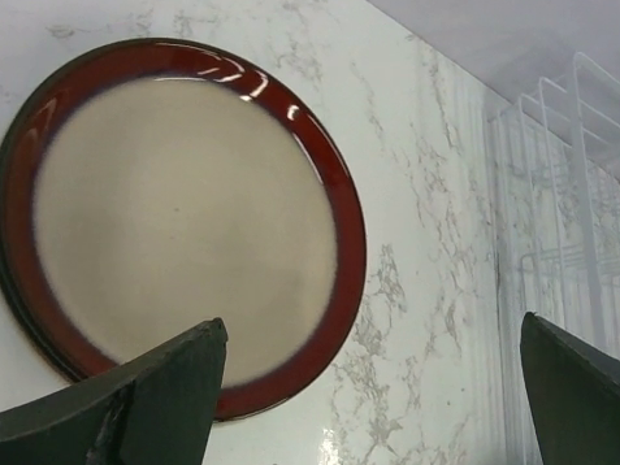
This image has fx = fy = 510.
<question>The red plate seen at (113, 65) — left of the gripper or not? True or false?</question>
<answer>True</answer>
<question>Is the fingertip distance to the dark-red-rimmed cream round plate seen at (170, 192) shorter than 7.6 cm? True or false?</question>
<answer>False</answer>
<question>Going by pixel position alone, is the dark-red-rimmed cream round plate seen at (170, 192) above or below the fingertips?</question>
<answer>Above</answer>
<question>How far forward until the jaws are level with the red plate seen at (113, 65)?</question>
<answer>Approximately 6.0 in</answer>
